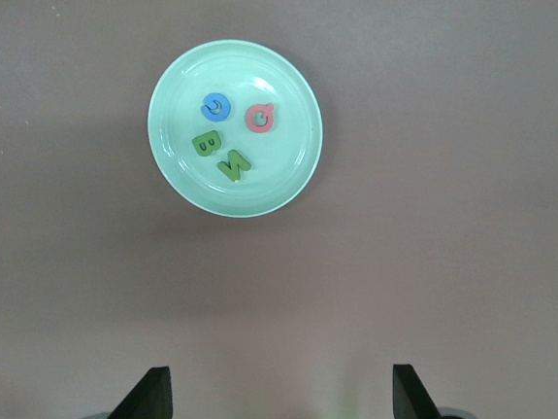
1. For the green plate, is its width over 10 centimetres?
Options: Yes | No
Yes
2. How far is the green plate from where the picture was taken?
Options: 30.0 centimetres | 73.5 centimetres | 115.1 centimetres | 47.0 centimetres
47.0 centimetres
